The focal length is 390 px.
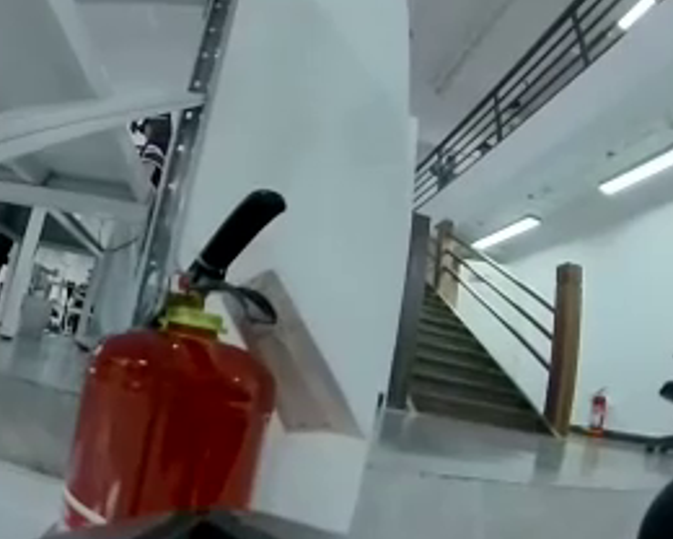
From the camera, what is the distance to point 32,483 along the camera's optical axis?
13.64 inches

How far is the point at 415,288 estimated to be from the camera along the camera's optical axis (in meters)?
2.784

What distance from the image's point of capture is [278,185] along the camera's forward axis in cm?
38.9

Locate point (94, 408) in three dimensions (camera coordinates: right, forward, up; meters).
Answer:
(-0.135, 0.183, -0.079)

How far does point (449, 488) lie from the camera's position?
0.545 meters

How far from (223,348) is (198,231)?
0.566ft

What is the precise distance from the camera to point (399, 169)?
0.429 m

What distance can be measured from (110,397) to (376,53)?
46.4cm

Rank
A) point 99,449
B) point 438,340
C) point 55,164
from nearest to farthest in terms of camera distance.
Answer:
point 99,449 < point 55,164 < point 438,340

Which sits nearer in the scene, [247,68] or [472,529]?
[247,68]

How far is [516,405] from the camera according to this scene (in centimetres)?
313.4

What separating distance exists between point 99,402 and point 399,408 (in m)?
2.489

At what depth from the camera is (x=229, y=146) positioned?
1.266 ft

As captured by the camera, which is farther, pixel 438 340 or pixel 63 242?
pixel 438 340

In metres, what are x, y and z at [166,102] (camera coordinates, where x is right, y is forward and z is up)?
(-0.156, 0.348, 0.170)

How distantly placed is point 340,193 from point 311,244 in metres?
0.063

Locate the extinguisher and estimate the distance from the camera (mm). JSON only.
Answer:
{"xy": [169, 426], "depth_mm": 186}

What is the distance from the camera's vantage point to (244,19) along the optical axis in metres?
0.429
